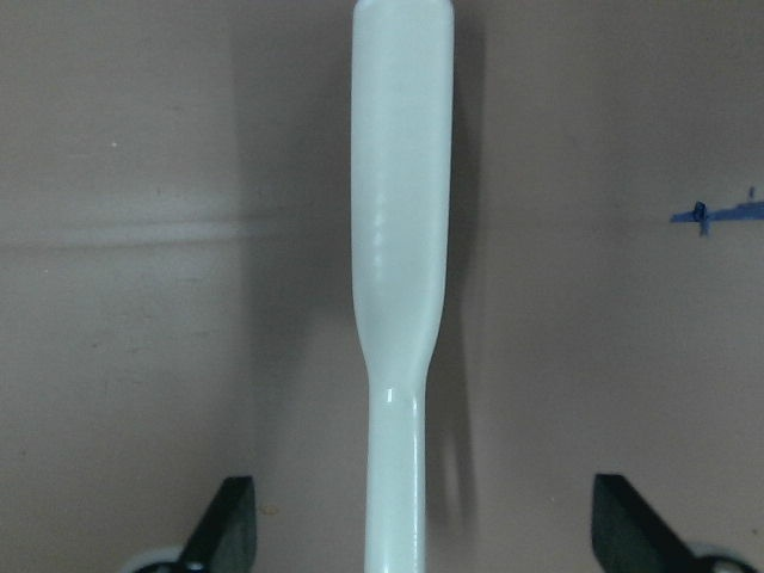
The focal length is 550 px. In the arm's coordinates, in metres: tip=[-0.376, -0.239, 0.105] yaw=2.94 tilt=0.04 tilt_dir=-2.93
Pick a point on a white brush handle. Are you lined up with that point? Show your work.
White brush handle: at (401, 36)
Spot straight below the gripper: (413, 420)
Error right in the picture ~ -0.003 m
Error up in the picture ~ 0.143 m
Picture right, in the arm's axes = (cos(yaw), sin(yaw)) = (cos(2.94), sin(2.94)) = (-0.980, 0.200)
Picture up, in the arm's axes = (-sin(yaw), cos(yaw)) = (-0.200, -0.980)
Move = error right * picture right + error up * picture up = -0.003 * (-0.980, 0.200) + 0.143 * (-0.200, -0.980) = (-0.026, -0.141) m
Target = tip + move = (-0.376, -0.239) + (-0.026, -0.141) = (-0.402, -0.380) m
Length of the move = sqrt((-0.026)**2 + (-0.141)**2) = 0.143 m
Lined up (within 0.02 m)? 0.143 >= 0.02, so no
